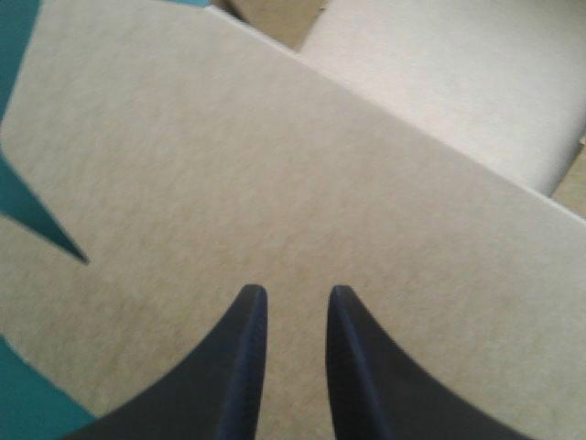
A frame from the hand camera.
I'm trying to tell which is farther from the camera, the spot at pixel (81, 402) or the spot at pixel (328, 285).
My answer is the spot at pixel (81, 402).
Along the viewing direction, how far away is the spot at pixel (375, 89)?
The spot at pixel (375, 89) sits about 0.334 meters away.
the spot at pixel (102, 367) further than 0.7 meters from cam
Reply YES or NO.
NO.
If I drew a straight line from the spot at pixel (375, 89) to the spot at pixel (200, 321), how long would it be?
It's about 0.203 meters.
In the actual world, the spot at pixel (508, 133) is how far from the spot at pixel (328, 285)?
Somewhere around 0.175 meters.
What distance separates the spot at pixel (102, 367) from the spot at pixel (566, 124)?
About 0.358 meters.
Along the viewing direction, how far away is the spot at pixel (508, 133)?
The camera is 0.322 meters from the spot at pixel (508, 133).
